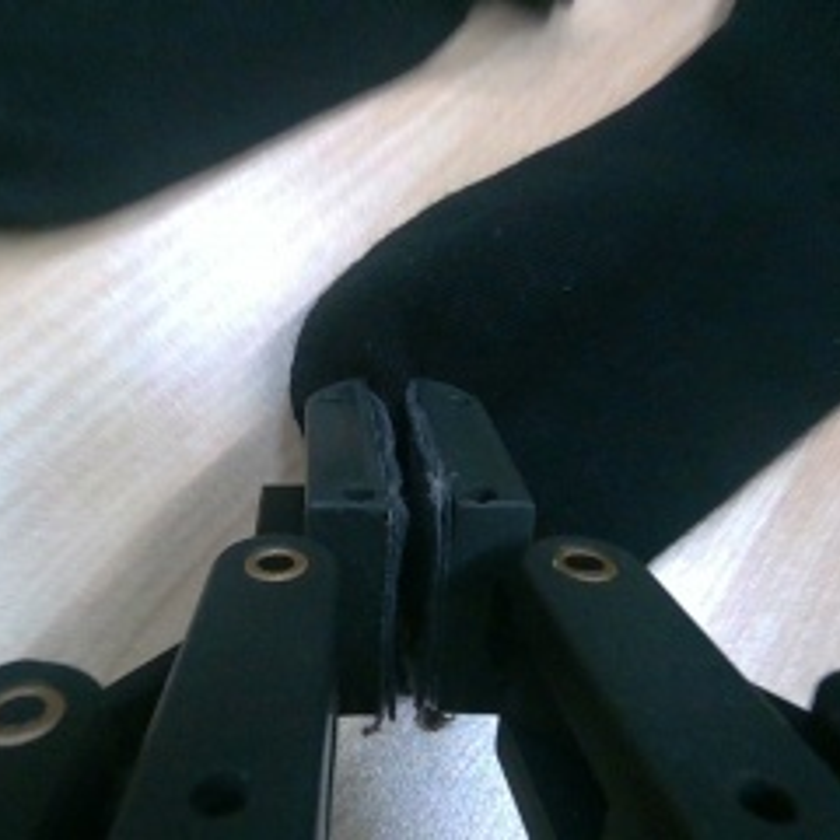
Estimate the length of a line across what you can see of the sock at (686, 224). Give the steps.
True size ≈ 7.7 cm
Opposite edges: (614, 116), (816, 419)
Size in the image = sqrt((816 - 614)^2 + (419 - 116)^2) = 364 px
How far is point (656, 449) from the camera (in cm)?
12.0
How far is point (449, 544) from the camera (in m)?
0.078
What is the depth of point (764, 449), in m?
0.131
